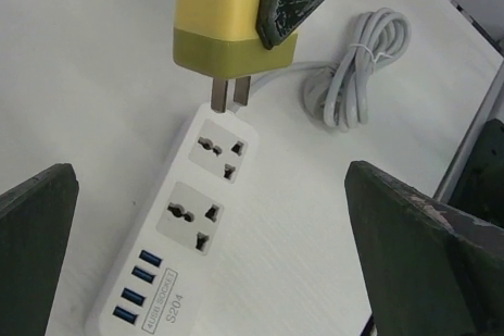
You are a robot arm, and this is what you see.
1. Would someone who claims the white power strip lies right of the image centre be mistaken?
Yes.
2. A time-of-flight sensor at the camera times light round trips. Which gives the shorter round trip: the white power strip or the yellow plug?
The yellow plug.
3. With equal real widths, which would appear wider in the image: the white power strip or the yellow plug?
The yellow plug.
